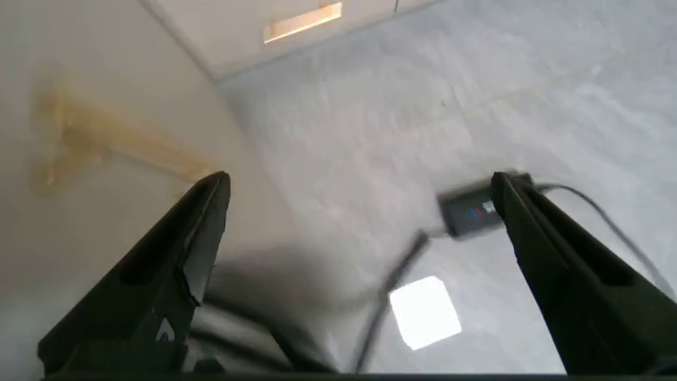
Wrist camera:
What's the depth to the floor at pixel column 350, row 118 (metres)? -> Roughly 0.810 metres from the viewpoint.
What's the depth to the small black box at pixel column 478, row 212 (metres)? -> Roughly 0.725 metres from the viewpoint.
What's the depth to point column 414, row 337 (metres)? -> Roughly 0.753 metres from the viewpoint.
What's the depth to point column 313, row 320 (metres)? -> Roughly 0.762 metres from the viewpoint.
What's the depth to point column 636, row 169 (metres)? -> Roughly 0.776 metres from the viewpoint.
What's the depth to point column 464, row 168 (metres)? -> Roughly 0.789 metres from the viewpoint.
